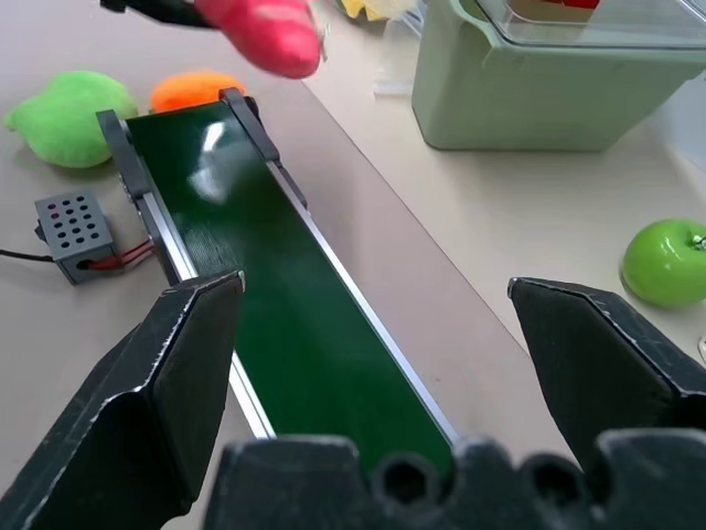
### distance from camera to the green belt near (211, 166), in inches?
Maybe 12.3 inches.

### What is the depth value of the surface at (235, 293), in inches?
Depth: 3.8 inches.

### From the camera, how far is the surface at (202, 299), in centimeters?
The camera is 7.5 centimeters from the surface at (202, 299).

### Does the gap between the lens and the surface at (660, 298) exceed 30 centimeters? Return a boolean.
True

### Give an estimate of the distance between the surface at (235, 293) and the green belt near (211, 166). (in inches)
Approximately 9.5 inches.

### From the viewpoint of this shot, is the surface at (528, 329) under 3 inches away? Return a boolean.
False

